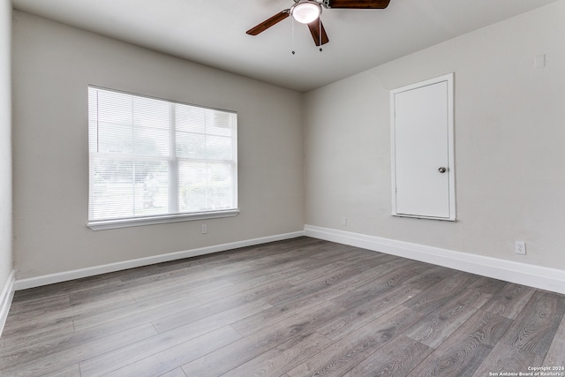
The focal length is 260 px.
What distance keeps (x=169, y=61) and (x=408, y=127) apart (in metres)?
3.23

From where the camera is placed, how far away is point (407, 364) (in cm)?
147

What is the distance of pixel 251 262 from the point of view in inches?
132

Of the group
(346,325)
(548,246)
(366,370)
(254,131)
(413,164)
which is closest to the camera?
(366,370)

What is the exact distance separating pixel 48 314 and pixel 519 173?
4.37m

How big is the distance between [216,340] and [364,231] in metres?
2.88

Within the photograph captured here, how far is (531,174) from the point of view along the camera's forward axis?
8.44 feet

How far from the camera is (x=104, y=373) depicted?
141 centimetres

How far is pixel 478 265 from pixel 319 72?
3245 millimetres

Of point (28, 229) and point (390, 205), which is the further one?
point (390, 205)

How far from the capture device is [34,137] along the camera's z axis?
2.60m

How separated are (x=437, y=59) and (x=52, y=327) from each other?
453 cm

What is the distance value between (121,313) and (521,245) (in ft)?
12.2

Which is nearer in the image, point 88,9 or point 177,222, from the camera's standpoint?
point 88,9

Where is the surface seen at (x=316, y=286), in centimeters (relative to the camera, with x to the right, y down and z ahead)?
(33, 95, 257)

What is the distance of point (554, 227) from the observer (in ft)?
8.09

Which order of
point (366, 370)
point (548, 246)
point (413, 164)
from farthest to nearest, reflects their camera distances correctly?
point (413, 164), point (548, 246), point (366, 370)

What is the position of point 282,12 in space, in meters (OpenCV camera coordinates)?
(0.00, -1.42, 2.13)

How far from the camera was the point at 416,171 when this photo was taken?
3404 mm

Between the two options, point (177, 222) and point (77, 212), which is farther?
point (177, 222)

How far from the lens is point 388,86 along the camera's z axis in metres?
3.69

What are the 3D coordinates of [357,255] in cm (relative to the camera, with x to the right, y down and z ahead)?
(102, 92, 362)

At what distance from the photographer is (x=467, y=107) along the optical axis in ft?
9.71
